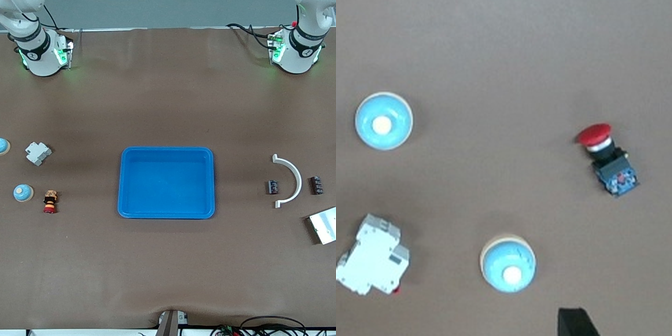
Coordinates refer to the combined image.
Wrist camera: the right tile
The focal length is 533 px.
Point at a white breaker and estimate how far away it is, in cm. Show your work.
Position in the image: (372, 258)
Endpoints: (358, 294), (393, 224)
Apparent size = √((393 − 358)² + (294 − 224)²) = 78 px
Real size ≈ 8.6 cm
Depth = focal length × real size ÷ apparent size = 533 × 8.6 ÷ 78 = 58.8 cm
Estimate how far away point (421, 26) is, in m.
0.583
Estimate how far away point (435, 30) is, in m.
0.584
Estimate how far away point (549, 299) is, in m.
0.638
